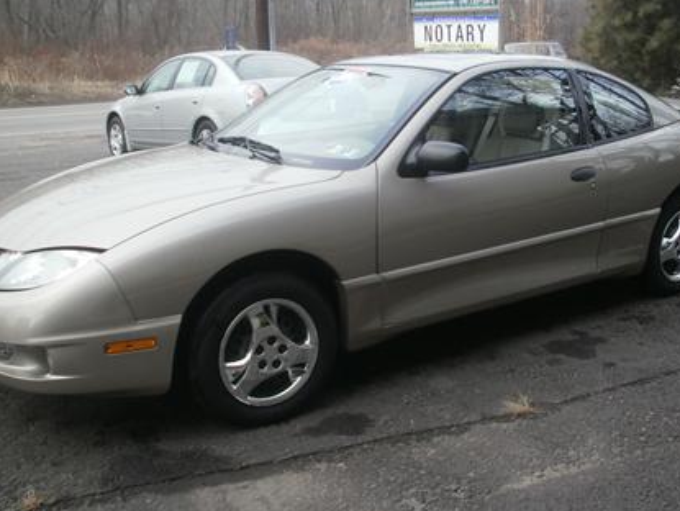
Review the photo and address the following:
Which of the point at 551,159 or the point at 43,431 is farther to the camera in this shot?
the point at 551,159

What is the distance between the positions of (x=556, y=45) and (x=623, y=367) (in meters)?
17.8

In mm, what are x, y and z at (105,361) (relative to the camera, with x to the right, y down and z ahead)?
(-867, 391, 3177)

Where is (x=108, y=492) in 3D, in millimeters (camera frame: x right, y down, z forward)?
(-820, 841, 3051)

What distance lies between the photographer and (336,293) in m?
3.73

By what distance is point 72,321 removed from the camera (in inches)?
123

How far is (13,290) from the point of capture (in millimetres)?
3249

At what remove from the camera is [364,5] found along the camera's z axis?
36.7 m

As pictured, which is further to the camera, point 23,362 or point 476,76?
point 476,76

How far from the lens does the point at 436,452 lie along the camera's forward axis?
327cm

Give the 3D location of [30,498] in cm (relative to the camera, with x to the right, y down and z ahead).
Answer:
(-108, 85, 299)

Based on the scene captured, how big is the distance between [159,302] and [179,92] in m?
7.55

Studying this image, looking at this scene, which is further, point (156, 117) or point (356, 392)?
point (156, 117)

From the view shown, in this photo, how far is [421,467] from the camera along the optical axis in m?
3.16

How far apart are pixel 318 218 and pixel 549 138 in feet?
5.24

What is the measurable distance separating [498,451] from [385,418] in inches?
20.9

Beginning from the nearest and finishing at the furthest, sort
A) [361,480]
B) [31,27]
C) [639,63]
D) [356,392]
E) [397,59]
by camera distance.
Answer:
1. [361,480]
2. [356,392]
3. [397,59]
4. [639,63]
5. [31,27]

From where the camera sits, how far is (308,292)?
3561mm

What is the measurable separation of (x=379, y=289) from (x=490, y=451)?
35.1 inches

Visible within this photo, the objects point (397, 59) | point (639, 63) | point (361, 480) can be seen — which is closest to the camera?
point (361, 480)

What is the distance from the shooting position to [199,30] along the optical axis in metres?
43.3

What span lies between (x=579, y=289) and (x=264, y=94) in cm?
504

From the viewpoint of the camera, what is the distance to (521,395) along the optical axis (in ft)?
12.4
